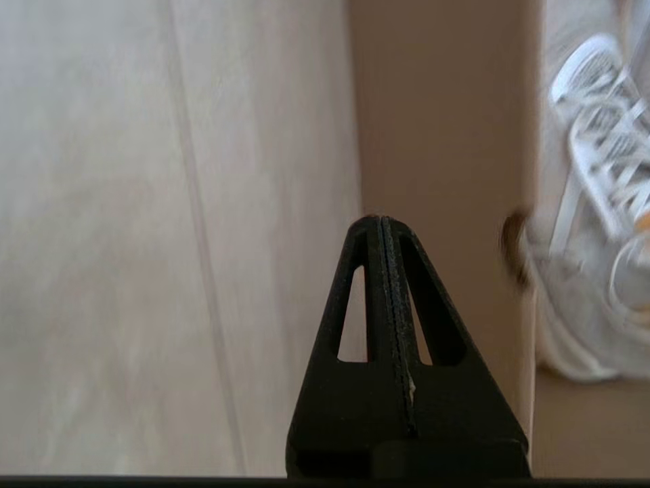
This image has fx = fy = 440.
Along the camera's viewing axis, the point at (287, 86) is 9 inches out.
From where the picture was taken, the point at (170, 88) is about 8 inches away.
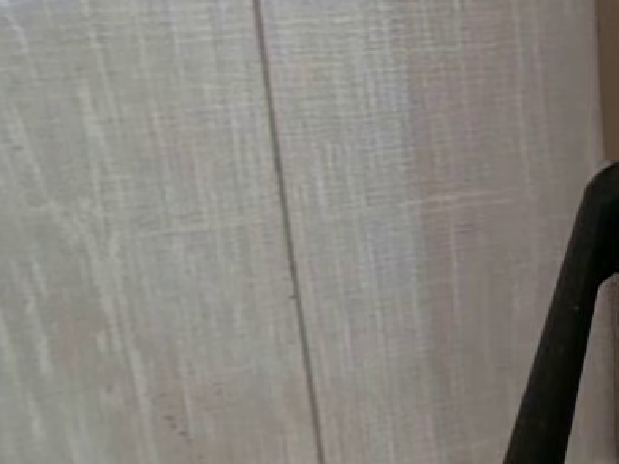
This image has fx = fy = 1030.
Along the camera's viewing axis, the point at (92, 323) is 10 inches out.
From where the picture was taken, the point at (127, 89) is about 10 inches away.
